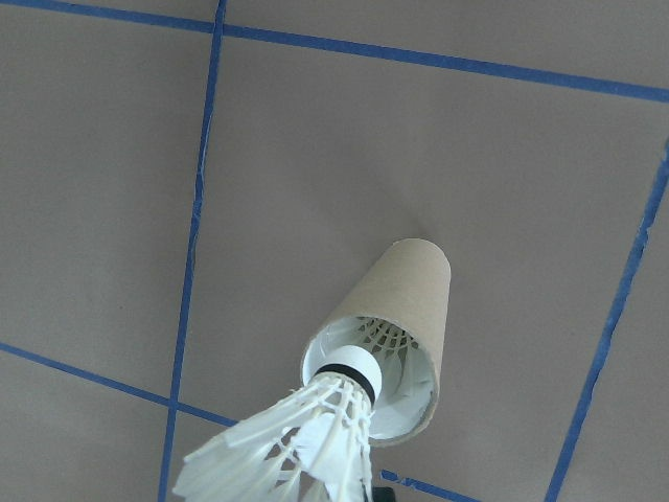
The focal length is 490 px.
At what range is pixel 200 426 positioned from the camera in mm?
545

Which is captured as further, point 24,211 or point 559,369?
point 24,211

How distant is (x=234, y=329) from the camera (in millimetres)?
511

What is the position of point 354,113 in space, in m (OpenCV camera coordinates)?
(0.019, -0.130, 0.438)

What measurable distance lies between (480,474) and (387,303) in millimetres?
307

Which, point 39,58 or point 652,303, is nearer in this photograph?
point 652,303

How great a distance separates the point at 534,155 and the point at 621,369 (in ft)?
0.649

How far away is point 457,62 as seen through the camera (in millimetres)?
409

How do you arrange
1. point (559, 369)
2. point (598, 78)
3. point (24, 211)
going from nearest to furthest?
point (598, 78) < point (559, 369) < point (24, 211)

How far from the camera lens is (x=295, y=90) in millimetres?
448

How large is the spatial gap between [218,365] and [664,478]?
16.87 inches

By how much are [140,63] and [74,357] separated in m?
0.339

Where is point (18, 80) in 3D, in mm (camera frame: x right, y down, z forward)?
(-337, -192, 523)

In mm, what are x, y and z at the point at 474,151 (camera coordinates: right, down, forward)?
(119, -92, 418)

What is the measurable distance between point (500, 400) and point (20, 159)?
0.560 meters

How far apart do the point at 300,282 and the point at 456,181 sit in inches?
6.87

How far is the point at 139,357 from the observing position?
0.549 m

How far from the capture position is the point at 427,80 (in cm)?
41.8

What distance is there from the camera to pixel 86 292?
551mm

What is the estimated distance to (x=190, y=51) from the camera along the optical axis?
0.467 m

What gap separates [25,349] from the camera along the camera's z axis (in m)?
0.591

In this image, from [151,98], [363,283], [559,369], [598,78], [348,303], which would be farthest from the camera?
[151,98]

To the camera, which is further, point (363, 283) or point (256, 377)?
point (256, 377)
